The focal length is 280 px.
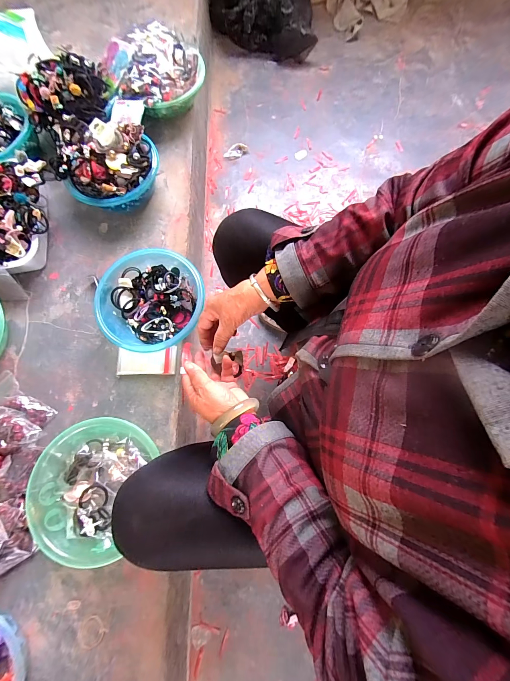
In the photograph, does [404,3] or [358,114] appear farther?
[404,3]

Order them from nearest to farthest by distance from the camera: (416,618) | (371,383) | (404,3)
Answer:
(416,618)
(371,383)
(404,3)

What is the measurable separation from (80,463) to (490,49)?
1.92 metres

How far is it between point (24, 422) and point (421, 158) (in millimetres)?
1375

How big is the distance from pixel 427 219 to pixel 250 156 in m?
0.98

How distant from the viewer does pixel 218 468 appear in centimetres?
33.0

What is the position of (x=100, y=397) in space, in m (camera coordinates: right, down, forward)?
(-0.335, 0.124, 0.614)

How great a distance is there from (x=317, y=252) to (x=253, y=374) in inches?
19.43

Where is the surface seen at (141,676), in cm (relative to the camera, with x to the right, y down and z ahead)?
(-19.4, 57.7, 48.7)

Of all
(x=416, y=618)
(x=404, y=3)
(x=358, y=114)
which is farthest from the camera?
(x=404, y=3)

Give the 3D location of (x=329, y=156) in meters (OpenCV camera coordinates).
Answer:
(0.265, -0.651, 1.006)

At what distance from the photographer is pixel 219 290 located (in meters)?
0.88

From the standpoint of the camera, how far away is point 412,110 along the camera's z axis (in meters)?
1.04

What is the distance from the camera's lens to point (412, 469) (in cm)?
16.7

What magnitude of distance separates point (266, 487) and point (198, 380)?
15.9 cm

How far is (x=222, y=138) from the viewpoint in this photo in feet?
3.36

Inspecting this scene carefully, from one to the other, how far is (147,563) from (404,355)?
363 millimetres

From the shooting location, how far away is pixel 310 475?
12.27 inches

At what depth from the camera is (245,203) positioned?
0.96 meters

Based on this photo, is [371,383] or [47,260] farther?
[47,260]

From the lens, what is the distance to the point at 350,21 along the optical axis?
1.16m

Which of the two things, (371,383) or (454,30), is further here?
(454,30)

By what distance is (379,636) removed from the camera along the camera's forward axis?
0.18 metres
